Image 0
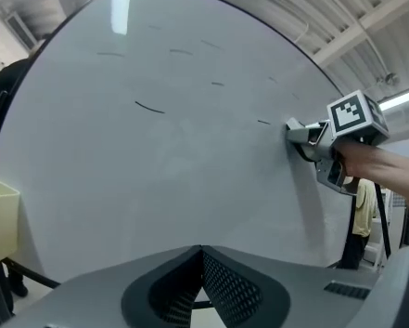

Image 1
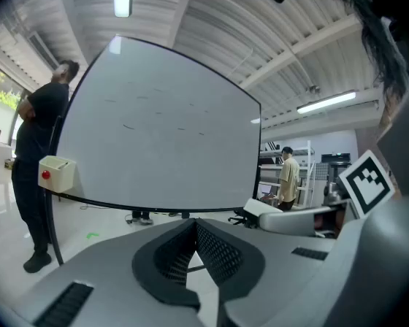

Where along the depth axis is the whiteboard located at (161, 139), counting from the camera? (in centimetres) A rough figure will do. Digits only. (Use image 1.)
47

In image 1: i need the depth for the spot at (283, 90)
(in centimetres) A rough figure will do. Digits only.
202

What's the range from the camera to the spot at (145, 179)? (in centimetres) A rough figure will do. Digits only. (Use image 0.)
20

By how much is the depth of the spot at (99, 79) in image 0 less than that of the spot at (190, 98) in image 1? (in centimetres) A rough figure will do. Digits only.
34

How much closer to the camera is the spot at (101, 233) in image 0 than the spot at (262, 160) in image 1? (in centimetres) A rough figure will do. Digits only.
516

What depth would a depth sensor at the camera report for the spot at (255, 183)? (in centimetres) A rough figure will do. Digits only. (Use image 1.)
82

